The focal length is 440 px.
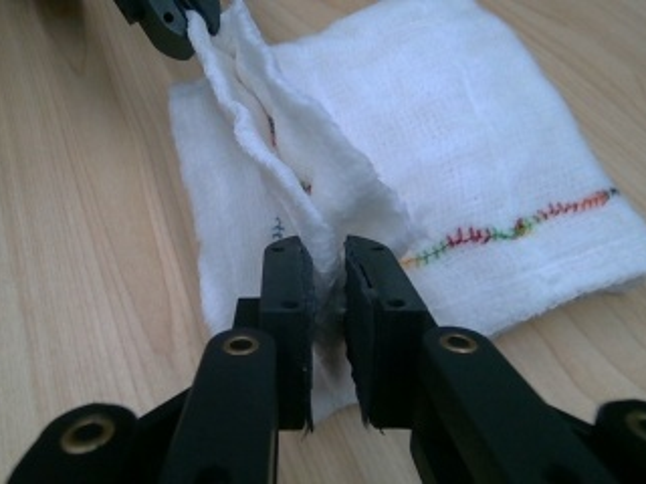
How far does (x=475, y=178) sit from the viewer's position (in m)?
0.138

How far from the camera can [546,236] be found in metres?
0.133

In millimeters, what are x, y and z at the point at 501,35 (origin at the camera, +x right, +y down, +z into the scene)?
(64, -75, 163)

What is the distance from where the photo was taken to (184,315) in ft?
0.446

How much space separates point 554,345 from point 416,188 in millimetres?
65

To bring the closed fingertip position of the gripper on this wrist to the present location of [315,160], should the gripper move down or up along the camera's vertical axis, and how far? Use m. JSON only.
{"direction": "up", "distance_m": 0.025}

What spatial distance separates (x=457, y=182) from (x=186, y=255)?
0.091 metres

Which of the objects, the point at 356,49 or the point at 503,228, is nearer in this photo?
the point at 503,228

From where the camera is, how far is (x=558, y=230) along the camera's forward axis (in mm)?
134

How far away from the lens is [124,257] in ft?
0.475

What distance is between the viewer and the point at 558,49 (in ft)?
0.724

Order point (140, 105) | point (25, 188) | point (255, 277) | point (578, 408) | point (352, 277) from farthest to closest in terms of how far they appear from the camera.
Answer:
point (140, 105), point (25, 188), point (578, 408), point (255, 277), point (352, 277)

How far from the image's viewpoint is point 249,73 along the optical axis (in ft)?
0.389

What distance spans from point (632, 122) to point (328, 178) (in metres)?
0.167

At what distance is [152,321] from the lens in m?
0.134

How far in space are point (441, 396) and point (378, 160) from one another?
0.296 ft

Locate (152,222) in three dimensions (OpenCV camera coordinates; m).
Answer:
(-0.061, -0.007, 0.153)

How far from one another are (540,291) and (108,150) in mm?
160

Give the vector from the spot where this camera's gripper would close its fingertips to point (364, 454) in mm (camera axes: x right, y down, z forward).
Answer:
(11, 52, 8)

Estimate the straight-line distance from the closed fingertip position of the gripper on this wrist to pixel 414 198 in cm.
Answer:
4.1

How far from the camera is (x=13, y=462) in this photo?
11.1 cm

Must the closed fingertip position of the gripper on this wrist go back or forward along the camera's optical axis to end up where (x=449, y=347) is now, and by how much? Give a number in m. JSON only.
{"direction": "back", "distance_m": 0.044}

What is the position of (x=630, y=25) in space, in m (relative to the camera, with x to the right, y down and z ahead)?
(0.156, -0.111, 0.235)

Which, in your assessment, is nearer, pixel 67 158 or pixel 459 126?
pixel 459 126

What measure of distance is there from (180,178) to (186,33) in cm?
5.2

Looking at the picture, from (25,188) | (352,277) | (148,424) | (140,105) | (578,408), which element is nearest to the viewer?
(148,424)

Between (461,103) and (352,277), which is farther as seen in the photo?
(461,103)
